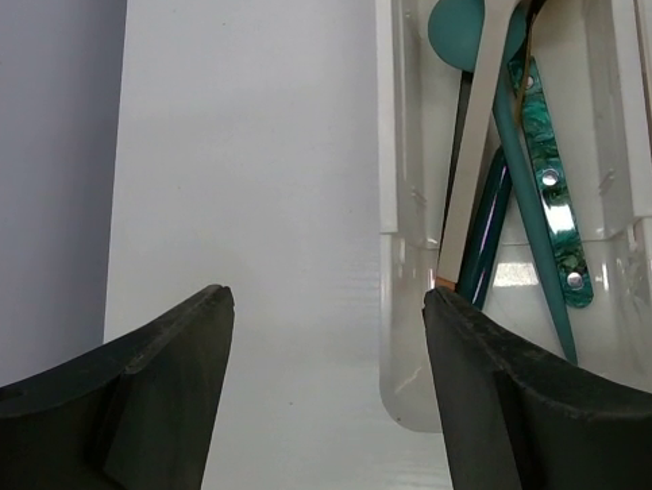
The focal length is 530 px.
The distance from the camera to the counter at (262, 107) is 30.5 cm.
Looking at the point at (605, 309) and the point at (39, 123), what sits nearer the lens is the point at (605, 309).
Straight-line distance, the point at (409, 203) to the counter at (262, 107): 12.6 cm.
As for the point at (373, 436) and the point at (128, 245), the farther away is the point at (128, 245).
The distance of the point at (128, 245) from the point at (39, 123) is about 8.9 cm.
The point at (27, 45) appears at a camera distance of 31.4 cm.
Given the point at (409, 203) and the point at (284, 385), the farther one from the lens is the point at (284, 385).
